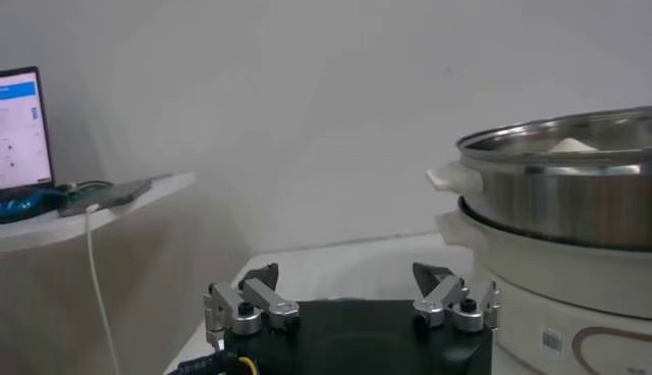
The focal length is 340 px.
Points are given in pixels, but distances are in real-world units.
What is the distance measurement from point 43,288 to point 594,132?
122.1 cm

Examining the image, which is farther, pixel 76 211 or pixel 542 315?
pixel 76 211

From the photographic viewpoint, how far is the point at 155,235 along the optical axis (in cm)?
79.4

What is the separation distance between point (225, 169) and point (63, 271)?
1.735ft

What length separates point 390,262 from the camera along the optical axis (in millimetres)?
613

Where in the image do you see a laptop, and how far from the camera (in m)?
[20, 127], 0.668 m

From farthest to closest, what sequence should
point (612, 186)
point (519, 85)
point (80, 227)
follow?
point (519, 85) > point (80, 227) > point (612, 186)

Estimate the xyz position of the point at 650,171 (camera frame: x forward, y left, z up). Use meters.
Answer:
(0.220, -0.214, 0.014)

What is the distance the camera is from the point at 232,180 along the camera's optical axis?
0.742 metres

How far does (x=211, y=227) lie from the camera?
0.773 metres

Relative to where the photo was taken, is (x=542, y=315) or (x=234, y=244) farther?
(x=234, y=244)

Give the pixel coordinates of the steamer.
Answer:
[571,194]

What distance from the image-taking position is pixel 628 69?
604mm

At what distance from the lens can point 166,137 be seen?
73.7cm

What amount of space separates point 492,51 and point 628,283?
1.691 ft

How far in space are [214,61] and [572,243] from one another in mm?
676

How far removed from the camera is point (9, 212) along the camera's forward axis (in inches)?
16.64

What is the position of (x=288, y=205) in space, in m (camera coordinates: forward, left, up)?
(0.740, 0.082, -0.027)

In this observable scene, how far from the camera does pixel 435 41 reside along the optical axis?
0.634 m
